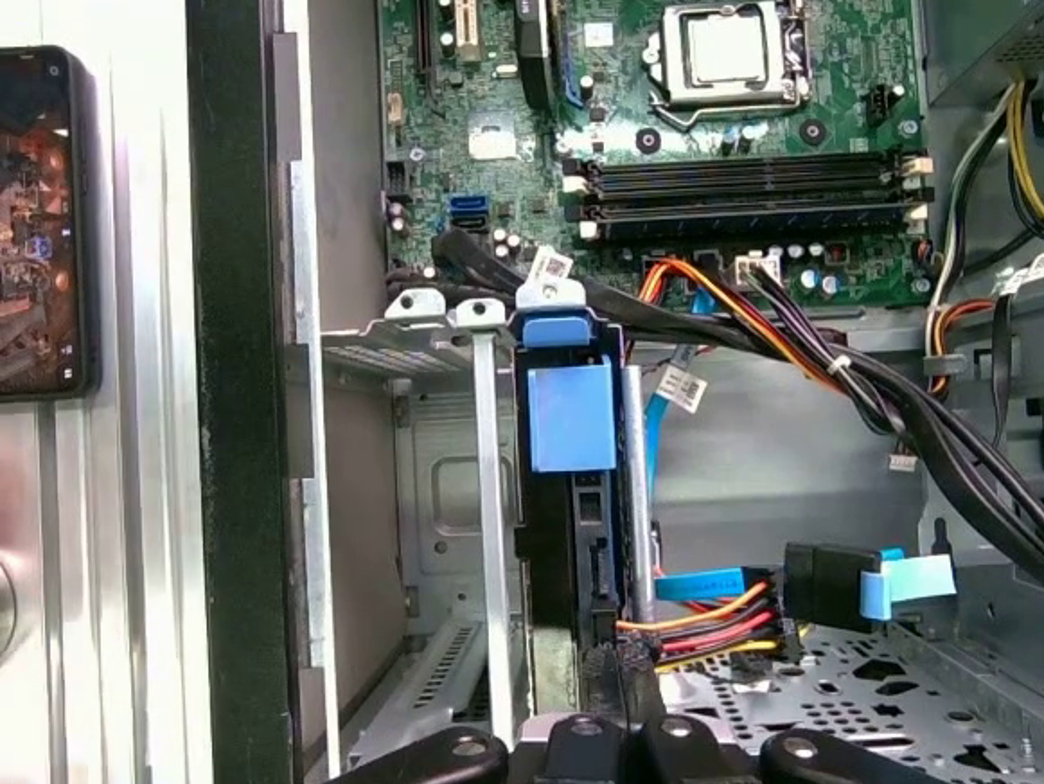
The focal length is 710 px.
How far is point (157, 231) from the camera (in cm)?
34.2
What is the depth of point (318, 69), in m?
0.240
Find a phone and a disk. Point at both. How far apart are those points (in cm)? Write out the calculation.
Phone: at (42, 222), depth ~ 32.9 cm
Disk: at (570, 421), depth ~ 17.7 cm
Difference across the image ~ 26.3 cm
Depth difference = 32.9 - 17.7 = 15.2 cm
Total distance = sqrt(difference across the image**2 + depth difference**2) = sqrt(26.3**2 + 15.2**2) = 30.4 cm
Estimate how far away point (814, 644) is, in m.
0.311
